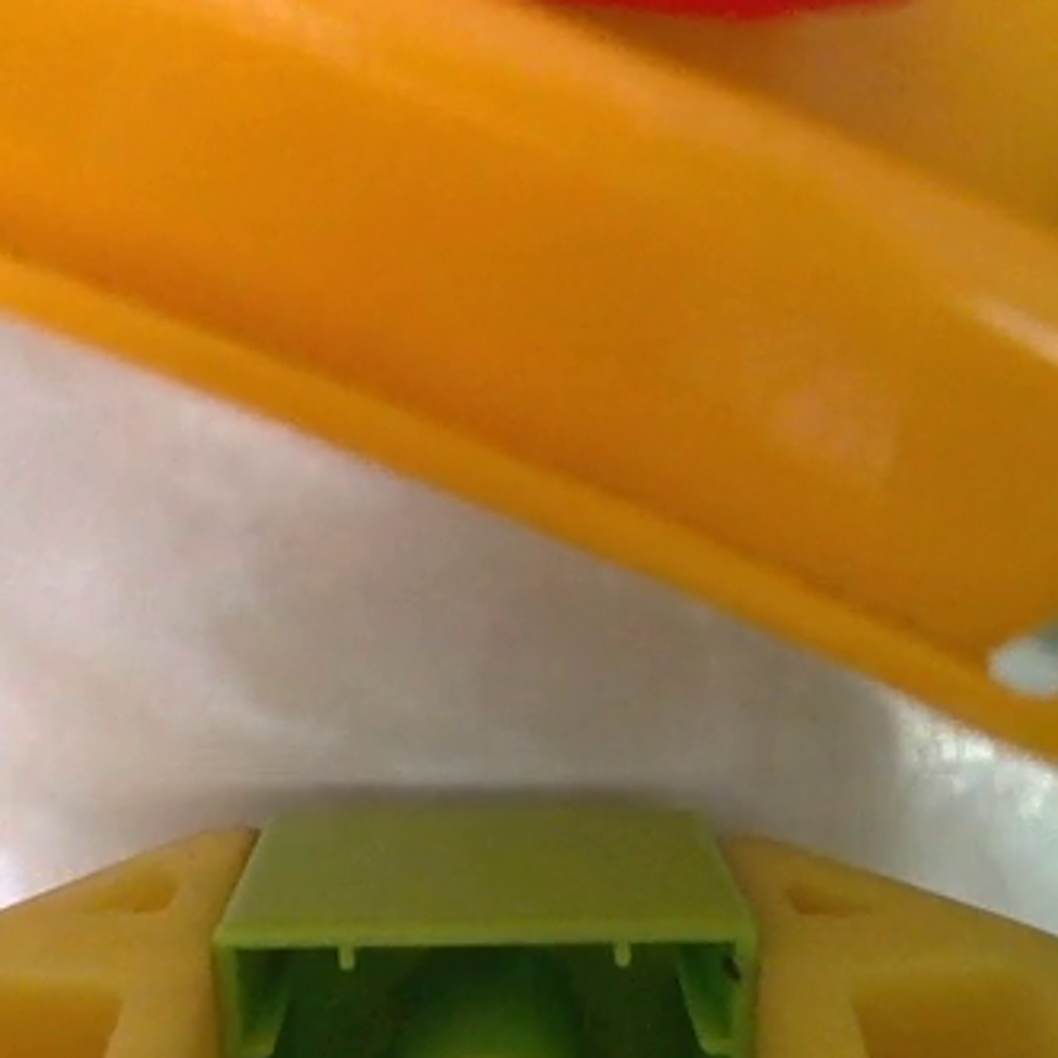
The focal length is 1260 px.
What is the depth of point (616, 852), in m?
0.084
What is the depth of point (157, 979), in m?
0.070
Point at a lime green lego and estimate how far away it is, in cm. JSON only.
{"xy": [470, 992], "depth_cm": 8.0}
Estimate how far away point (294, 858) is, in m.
0.084
